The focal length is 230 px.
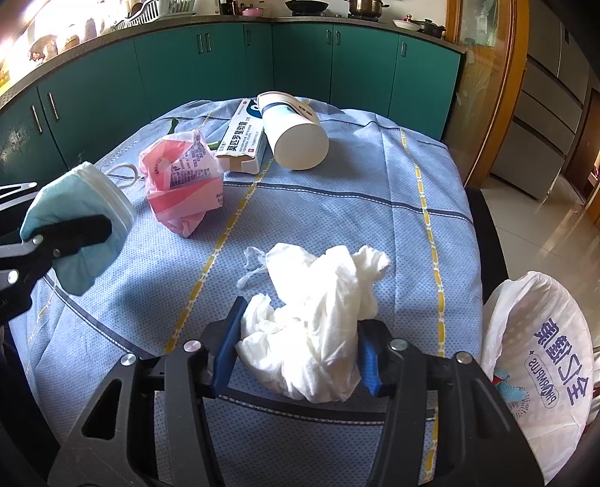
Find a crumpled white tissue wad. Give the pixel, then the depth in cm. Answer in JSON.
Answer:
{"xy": [319, 322], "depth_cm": 7.8}

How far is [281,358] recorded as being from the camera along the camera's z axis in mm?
80

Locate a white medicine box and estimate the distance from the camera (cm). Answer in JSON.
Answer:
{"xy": [242, 139], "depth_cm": 21.1}

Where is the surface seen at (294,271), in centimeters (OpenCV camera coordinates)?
(-0.1, 1.2, 9.3)

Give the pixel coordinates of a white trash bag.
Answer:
[536, 345]

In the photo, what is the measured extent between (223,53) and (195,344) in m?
1.26

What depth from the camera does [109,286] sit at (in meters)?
0.13

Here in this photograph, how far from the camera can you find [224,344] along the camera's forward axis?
3.14 inches

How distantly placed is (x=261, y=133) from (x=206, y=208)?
4.56 inches

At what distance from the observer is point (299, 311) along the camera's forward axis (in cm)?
8.3

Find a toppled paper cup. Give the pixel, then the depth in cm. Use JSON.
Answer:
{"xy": [293, 131], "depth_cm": 17.7}

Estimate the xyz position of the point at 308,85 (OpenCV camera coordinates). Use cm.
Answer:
(7.8, -110.6, 134.8)

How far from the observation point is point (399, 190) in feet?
0.66

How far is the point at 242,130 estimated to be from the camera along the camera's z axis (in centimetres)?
22.0

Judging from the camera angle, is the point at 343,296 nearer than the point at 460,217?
Yes

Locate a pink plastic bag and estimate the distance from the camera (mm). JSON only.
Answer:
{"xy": [180, 180], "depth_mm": 138}

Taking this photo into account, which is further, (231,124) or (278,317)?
(231,124)

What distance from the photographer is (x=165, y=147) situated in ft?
0.40

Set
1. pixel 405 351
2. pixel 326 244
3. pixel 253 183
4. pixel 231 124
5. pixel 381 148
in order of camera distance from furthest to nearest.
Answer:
pixel 381 148 > pixel 231 124 > pixel 253 183 > pixel 326 244 > pixel 405 351

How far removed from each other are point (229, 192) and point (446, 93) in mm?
1628

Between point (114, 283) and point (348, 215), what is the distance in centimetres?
19.2

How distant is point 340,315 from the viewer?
0.254 feet
